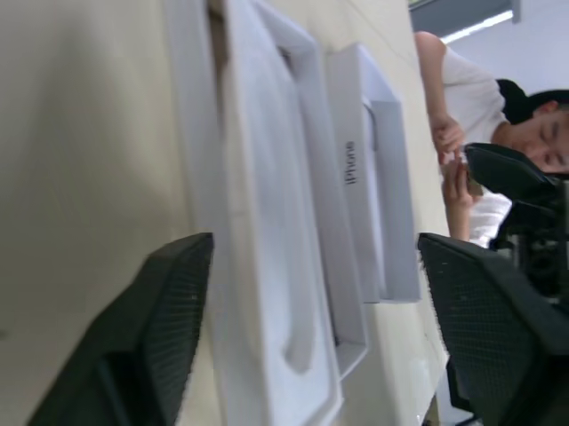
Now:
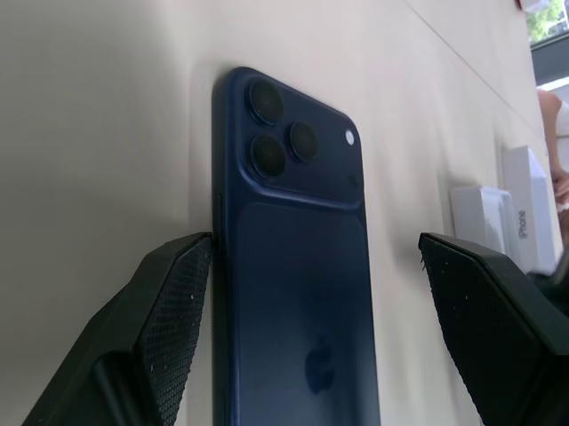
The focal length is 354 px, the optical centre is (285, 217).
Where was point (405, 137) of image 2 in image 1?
out of view
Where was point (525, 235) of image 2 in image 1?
[354, 179]
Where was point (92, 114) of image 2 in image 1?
out of view
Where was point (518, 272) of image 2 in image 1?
on the gripper
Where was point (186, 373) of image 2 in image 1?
on the gripper
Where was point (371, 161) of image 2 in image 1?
out of view
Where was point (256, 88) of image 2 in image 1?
out of view
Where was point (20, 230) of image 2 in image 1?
out of view
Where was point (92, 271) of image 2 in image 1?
out of view
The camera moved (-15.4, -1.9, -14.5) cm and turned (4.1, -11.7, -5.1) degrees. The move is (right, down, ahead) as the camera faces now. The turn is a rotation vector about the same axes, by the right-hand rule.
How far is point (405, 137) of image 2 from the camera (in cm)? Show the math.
Match in image 1: out of view, so can't triangulate
Depth ≈ 20.2 cm
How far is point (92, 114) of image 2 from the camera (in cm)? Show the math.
Match in image 1: out of view, so can't triangulate
Depth ≈ 8.3 cm
